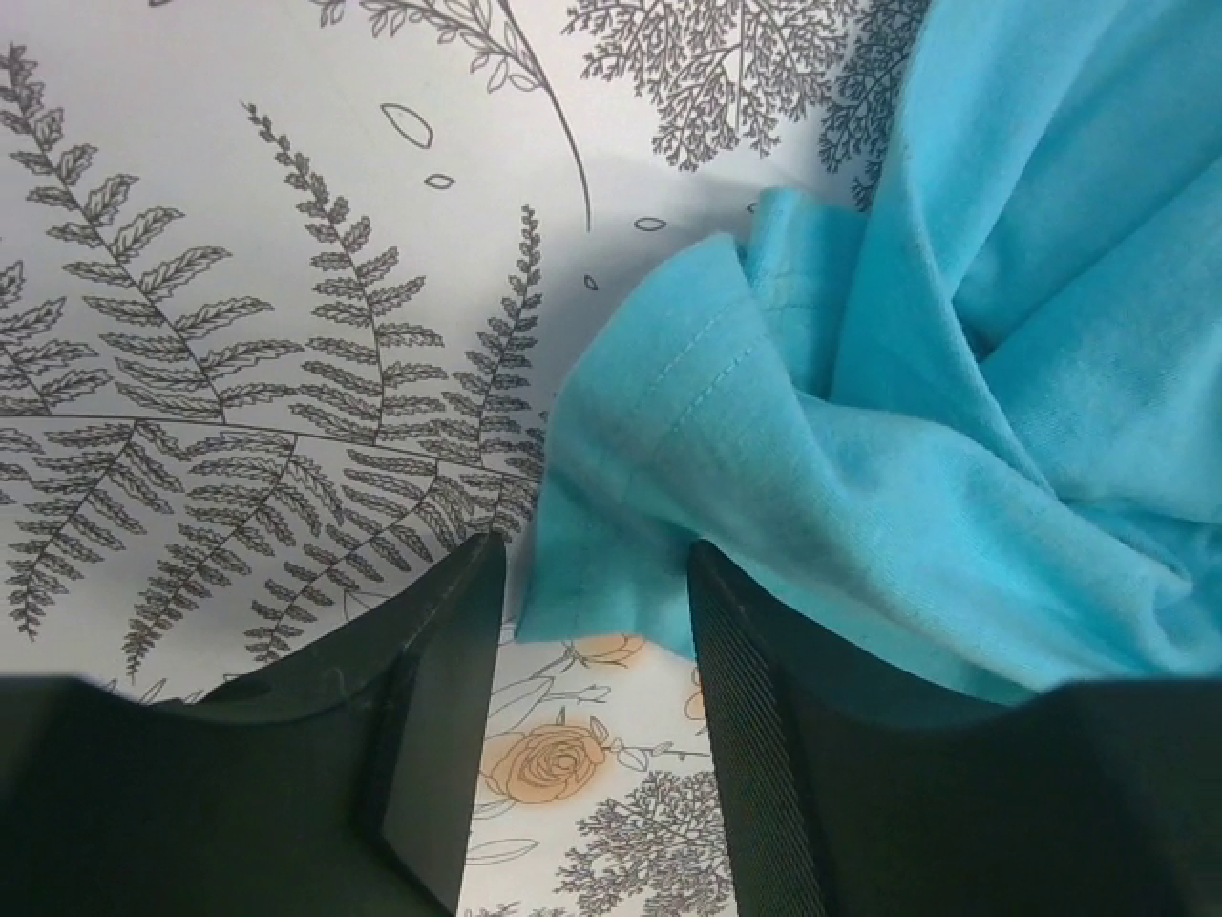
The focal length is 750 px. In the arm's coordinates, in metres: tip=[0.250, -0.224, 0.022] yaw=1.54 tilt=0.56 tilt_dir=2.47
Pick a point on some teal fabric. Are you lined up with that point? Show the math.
Teal fabric: at (825, 419)
Going straight down, the gripper lands at: (582, 546)
Offset right in the image ≈ 0.027 m
Offset up in the image ≈ 0.038 m
Image right, in the arm's axes = (cos(yaw), sin(yaw)) = (cos(1.54), sin(1.54)) = (0.031, 1.000)
Image up, in the arm's axes = (-sin(yaw), cos(yaw)) = (-1.000, 0.031)
Move = offset right * image right + offset up * image up = 0.027 * (0.031, 1.000) + 0.038 * (-1.000, 0.031) = (-0.037, 0.028) m
New position = tip + move = (0.250, -0.224) + (-0.037, 0.028) = (0.213, -0.196) m
Length of the move = sqrt((-0.037)^2 + 0.028^2) = 0.046 m
Lined up (within 0.02 m)? 0.046 >= 0.02, so no
